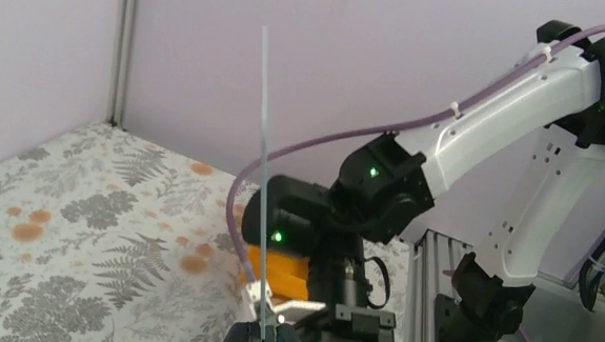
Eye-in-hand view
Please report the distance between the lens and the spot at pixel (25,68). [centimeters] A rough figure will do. The distance between the lens and the spot at pixel (25,68) is 70 centimeters.
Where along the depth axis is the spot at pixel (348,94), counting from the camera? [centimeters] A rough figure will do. Relative to the camera, the spot at pixel (348,94) sits at a depth of 89 centimeters.
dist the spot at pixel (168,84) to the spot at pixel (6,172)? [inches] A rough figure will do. Between the spot at pixel (168,84) and the spot at pixel (6,172), the distance is 15 inches.
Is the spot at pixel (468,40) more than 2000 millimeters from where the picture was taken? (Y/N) N.
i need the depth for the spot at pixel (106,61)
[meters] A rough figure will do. From where the picture was taken, the spot at pixel (106,61) is about 0.91 meters away.
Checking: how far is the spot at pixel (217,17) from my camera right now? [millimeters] The estimated depth of the spot at pixel (217,17) from the camera is 884 millimeters.
